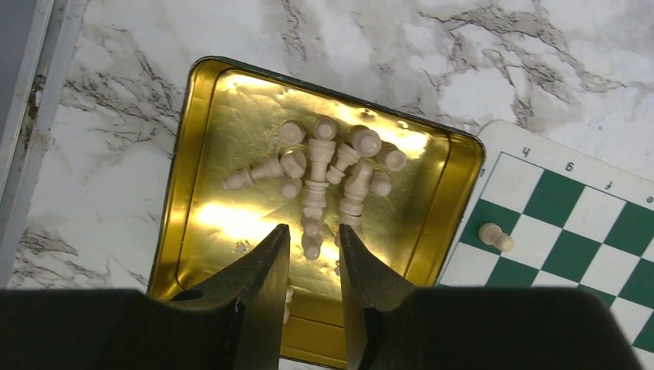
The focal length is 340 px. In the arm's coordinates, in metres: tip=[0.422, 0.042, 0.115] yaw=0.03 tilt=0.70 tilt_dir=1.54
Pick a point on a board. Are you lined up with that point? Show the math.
Board: at (571, 204)
Spot straight below the gripper: (312, 197)
Offset right in the picture ≈ 0.199 m
Offset up in the picture ≈ -0.012 m
Picture right, in the arm's axes = (cos(yaw), sin(yaw)) = (cos(0.03), sin(0.03)) = (1.000, 0.030)
Picture up, in the arm's axes = (-sin(yaw), cos(yaw)) = (-0.030, 1.000)
Move = offset right · picture right + offset up · picture up = 0.199 · (1.000, 0.030) + (-0.012) · (-0.030, 1.000) = (0.199, -0.006) m
Goal = tip + move = (0.422, 0.042) + (0.199, -0.006) = (0.621, 0.036) m
Length of the move = √(0.199² + (-0.006)²) = 0.199 m
Lined up (within 0.02 m)? 0.199 ≥ 0.02, so no
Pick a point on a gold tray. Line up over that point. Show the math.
Gold tray: at (244, 98)
Spot straight below the gripper: (312, 197)
Offset right in the picture ≈ -0.046 m
Offset up in the picture ≈ 0.065 m
Picture right, in the arm's axes = (cos(yaw), sin(yaw)) = (cos(0.03), sin(0.03)) = (1.000, 0.030)
Picture up, in the arm's axes = (-sin(yaw), cos(yaw)) = (-0.030, 1.000)
Move = offset right · picture right + offset up · picture up = -0.046 · (1.000, 0.030) + 0.065 · (-0.030, 1.000) = (-0.048, 0.064) m
Goal = tip + move = (0.422, 0.042) + (-0.048, 0.064) = (0.374, 0.106) m
Length of the move = √((-0.048)² + 0.064²) = 0.080 m
Lined up to begin with (within 0.02 m)? 0.080 ≥ 0.02, so no
